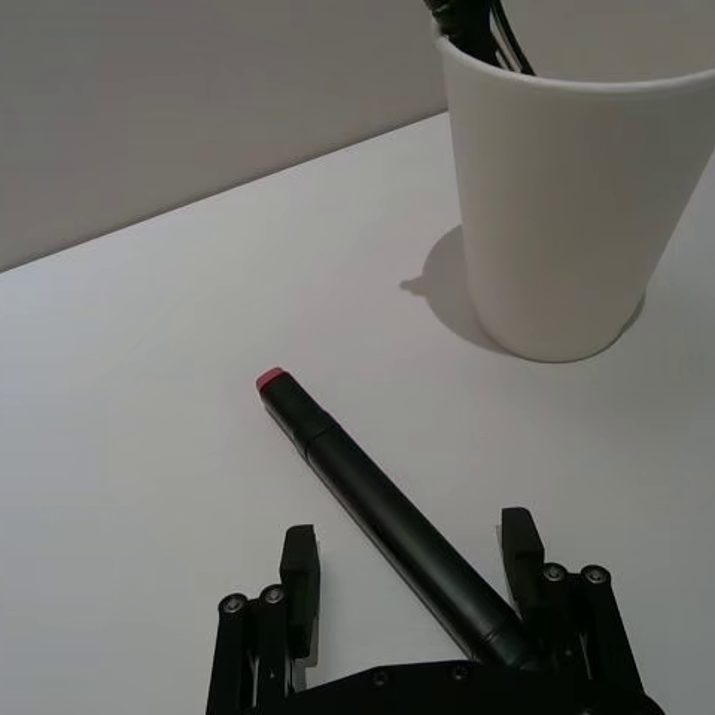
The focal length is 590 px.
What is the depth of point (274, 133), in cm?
31.6
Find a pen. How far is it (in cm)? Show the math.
Location: (478, 618)
Opposite edges: (374, 543), (414, 508)
Apparent size = √((414 - 374)² + (543 - 508)²) = 53 px
Physical size ≈ 1.5 cm
Distance = focal length × physical size / apparent size = 590 × 1.5 / 53 = 16.7 cm
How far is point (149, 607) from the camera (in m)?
0.17
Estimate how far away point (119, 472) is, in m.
0.20
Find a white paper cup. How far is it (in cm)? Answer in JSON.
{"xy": [581, 157], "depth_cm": 15.2}
